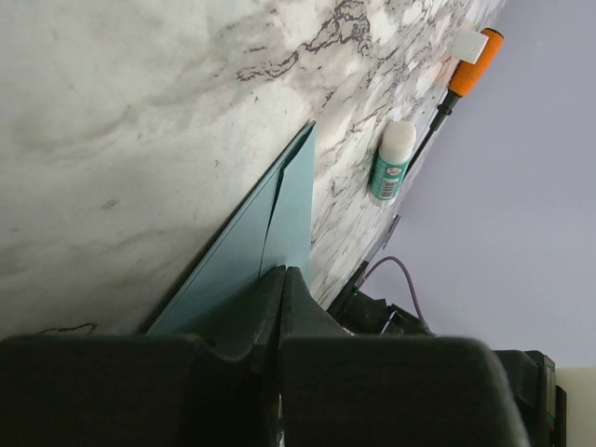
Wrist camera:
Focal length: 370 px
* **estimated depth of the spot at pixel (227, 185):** 8.1 centimeters.
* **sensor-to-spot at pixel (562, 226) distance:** 67.3 centimeters.
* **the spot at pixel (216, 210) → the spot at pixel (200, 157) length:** 1.8 centimeters.
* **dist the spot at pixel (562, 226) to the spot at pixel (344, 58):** 74.4 centimeters.
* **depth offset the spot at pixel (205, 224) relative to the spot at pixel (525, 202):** -60.2 centimeters.
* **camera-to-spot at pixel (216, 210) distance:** 8.3 centimeters.
